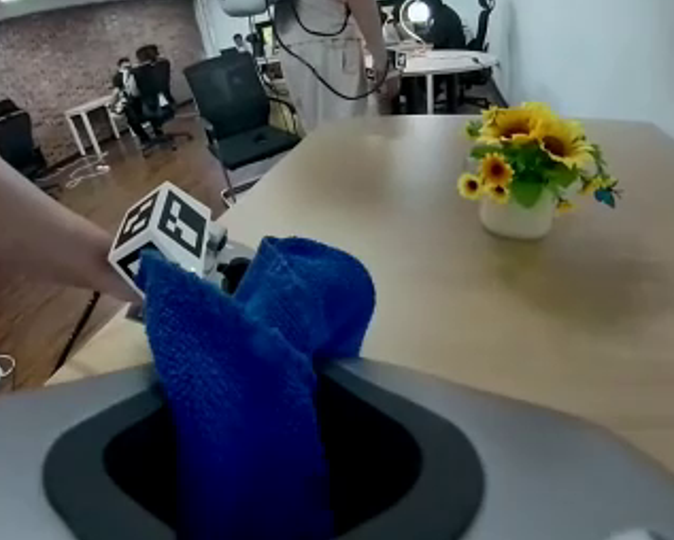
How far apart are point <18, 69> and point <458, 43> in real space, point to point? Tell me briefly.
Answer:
The actual distance between point <18, 69> and point <458, 43> is close to 528 centimeters.
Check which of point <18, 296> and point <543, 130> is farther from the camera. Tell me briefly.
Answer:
Of point <18, 296> and point <543, 130>, the more distant from the viewpoint is point <18, 296>.
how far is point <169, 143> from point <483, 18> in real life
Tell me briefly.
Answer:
The segment joining point <483, 18> and point <169, 143> has a length of 372 centimeters.
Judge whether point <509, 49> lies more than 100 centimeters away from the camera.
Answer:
Yes
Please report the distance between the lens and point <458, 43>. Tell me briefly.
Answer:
The depth of point <458, 43> is 235 centimeters.
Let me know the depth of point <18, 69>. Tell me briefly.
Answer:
Point <18, 69> sits 234 centimeters from the camera.
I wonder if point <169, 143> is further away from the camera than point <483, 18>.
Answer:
Yes
